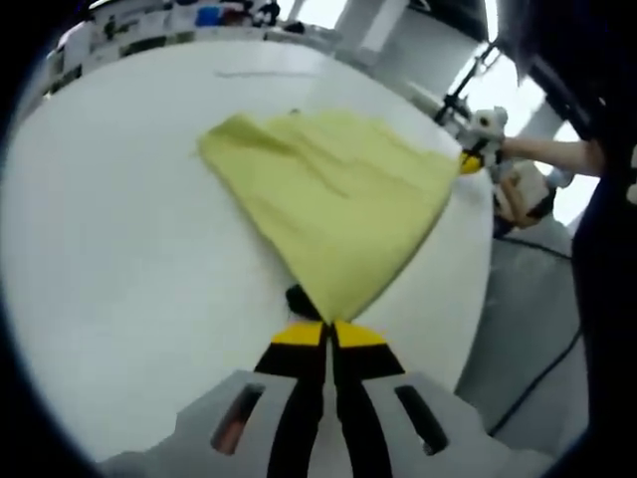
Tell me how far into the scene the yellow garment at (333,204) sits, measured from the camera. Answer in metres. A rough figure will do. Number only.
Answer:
0.17
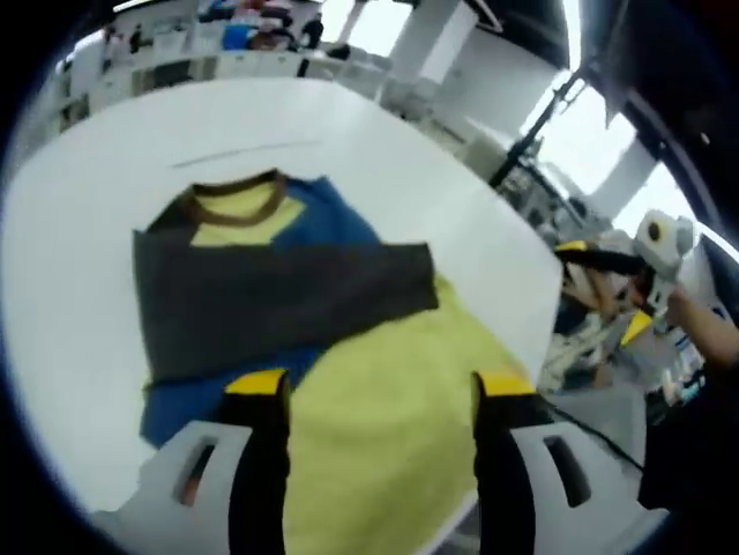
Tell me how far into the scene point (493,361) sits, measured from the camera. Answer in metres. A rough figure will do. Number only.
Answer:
0.27
